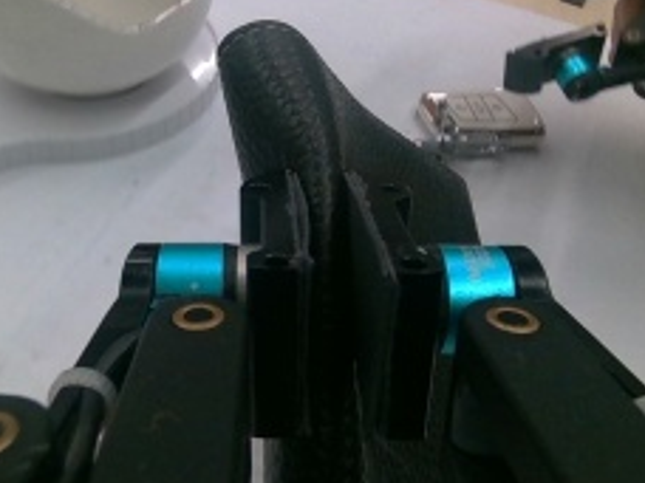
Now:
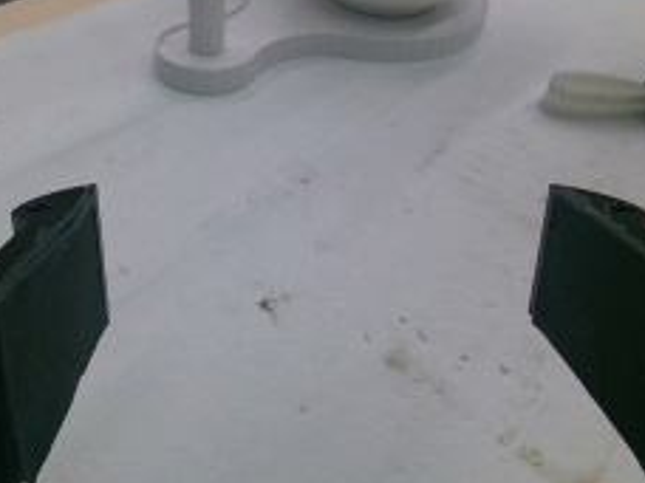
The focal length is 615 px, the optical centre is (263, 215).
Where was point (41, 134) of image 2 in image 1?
out of view
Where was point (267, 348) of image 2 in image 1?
out of view
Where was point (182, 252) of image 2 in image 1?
out of view
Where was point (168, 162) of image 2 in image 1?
out of view
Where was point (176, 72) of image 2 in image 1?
out of view
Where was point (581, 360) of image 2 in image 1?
on the gripper
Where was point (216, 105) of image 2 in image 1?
out of view
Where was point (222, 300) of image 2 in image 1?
out of view
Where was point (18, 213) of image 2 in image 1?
on the gripper
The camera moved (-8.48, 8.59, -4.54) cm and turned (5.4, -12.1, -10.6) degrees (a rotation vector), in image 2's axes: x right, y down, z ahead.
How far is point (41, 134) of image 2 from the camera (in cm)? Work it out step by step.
Same point in image 1: out of view, so can't triangulate
Estimated depth ≈ 29.8 cm
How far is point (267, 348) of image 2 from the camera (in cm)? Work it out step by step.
Same point in image 1: out of view, so can't triangulate
Estimated depth ≈ 21.6 cm
